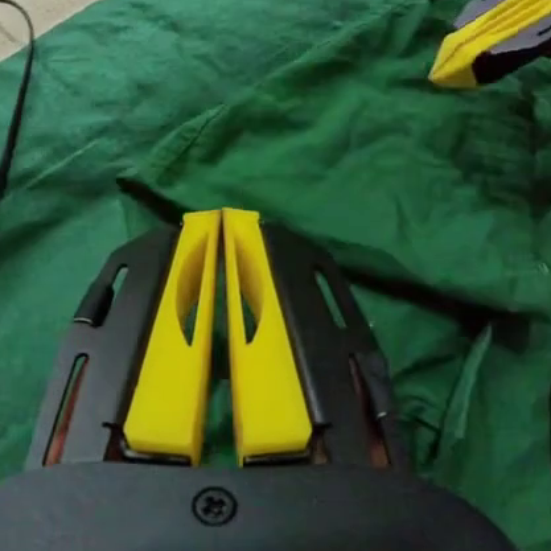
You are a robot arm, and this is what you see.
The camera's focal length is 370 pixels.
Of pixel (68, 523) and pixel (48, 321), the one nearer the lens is pixel (68, 523).
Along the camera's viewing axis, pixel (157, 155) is 23.7 cm out.
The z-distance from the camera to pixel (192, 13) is 28.3 cm.
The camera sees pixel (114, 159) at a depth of 25.6 cm.
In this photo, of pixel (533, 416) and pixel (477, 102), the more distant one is pixel (477, 102).
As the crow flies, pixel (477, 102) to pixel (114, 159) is 30.8 cm.
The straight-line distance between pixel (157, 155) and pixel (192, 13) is 16.6 cm.
